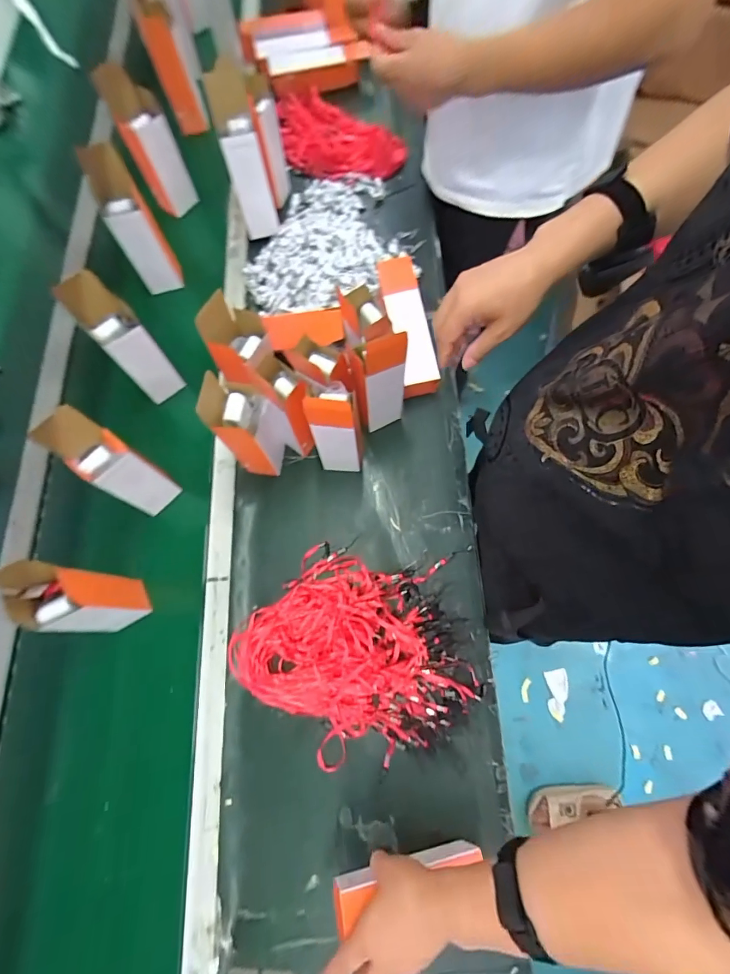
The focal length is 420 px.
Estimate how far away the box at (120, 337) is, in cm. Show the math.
Edge pixels: (66, 278), (178, 392)
Actual size ≈ 26.3 cm
Apparent size = √((178 - 66)² + (392 - 278)²) = 160 px
Depth = focal length · actual size / apparent size = 420 · 26.3 / 160 = 69.0 cm
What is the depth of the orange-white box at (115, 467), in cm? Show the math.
Edge pixels: (46, 417), (165, 508)
Actual size ≈ 22.4 cm
Apparent size = √((165 - 46)² + (508 - 417)²) = 150 px
Depth = focal length · actual size / apparent size = 420 · 22.4 / 150 = 62.7 cm
